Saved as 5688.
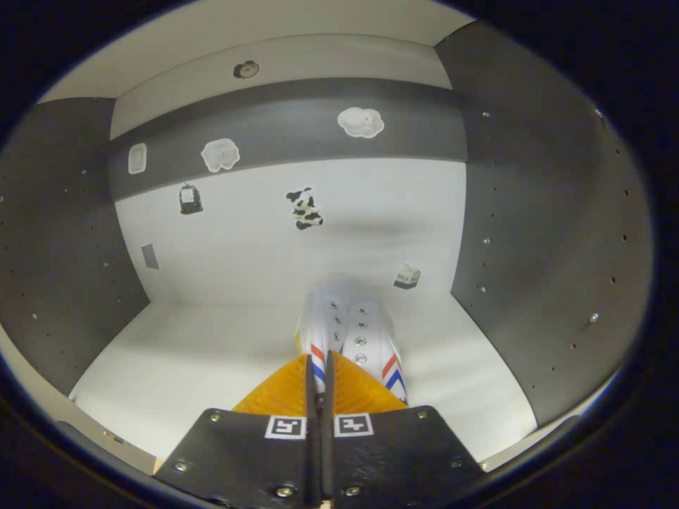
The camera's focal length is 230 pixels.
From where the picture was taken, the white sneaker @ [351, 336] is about 16.6 cm away.
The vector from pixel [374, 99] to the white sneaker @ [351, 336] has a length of 27.3 cm.
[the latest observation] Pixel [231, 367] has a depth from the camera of 19.1 cm.
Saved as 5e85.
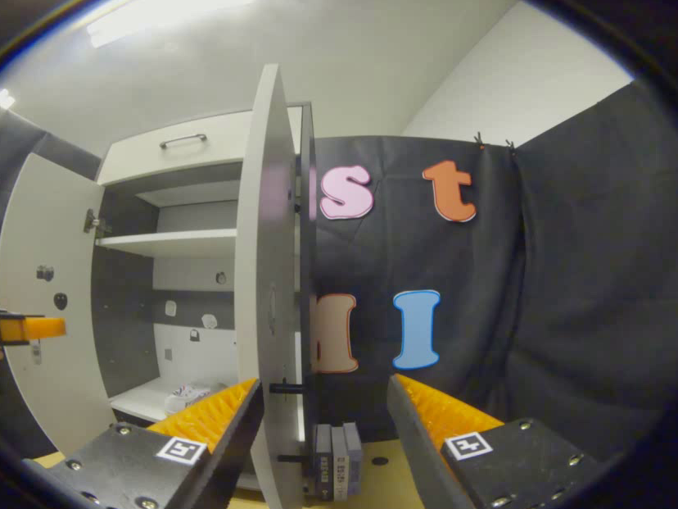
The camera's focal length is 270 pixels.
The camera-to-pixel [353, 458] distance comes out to 37.4 cm.
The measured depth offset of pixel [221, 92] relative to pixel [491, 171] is 68.0 cm.
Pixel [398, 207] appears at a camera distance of 85.1 cm.
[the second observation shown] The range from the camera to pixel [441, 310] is 77.7 cm.
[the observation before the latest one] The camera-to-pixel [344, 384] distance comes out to 10.2 cm.
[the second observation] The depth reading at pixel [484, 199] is 83.6 cm.
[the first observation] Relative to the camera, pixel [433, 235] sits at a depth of 27.3 cm.
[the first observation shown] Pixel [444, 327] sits 24.1 cm from the camera.
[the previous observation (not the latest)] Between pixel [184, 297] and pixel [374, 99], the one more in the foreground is pixel [374, 99].
